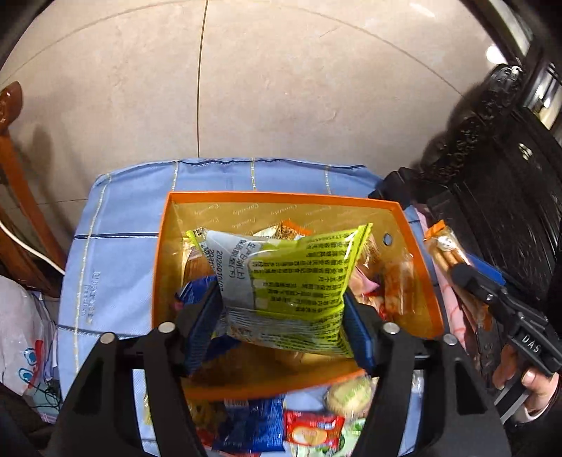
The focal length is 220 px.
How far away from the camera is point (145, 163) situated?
35.5cm

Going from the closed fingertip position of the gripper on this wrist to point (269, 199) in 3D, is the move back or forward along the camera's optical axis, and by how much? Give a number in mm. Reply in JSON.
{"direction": "forward", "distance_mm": 137}

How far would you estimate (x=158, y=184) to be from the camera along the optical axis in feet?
1.185

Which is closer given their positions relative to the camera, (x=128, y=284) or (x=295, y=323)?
(x=295, y=323)

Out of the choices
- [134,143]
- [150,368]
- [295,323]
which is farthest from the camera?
[134,143]

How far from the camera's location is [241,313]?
0.112 m

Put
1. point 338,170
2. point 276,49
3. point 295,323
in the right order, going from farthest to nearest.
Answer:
point 338,170
point 276,49
point 295,323

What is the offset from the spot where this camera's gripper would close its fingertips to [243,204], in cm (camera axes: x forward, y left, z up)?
(13.7, 4.3, 7.0)

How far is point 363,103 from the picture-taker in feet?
1.036

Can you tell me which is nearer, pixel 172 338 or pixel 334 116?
pixel 172 338

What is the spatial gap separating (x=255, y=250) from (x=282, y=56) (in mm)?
301

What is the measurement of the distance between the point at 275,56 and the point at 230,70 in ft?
0.228

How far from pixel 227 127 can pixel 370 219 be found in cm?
29.1

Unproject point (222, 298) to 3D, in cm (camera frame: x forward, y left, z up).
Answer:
(11.1, 3.0, -3.6)

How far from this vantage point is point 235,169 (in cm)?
40.8

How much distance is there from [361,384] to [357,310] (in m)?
0.221

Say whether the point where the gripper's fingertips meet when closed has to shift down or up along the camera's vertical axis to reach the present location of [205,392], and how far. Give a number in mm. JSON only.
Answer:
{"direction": "down", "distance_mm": 107}

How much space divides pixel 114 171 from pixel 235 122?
0.891 feet

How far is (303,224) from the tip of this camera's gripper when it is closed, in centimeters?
20.6

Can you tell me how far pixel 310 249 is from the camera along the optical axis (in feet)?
0.279

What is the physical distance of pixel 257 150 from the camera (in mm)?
391

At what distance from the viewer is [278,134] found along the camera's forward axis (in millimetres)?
366

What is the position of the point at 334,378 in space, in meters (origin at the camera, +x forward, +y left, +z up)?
(0.164, -0.053, -0.136)

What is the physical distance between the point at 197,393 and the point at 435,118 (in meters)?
0.605

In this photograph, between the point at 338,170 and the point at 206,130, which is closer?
the point at 206,130

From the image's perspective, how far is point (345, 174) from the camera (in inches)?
17.97

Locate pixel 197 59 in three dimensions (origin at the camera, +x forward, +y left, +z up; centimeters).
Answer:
(21.8, 11.6, 24.7)
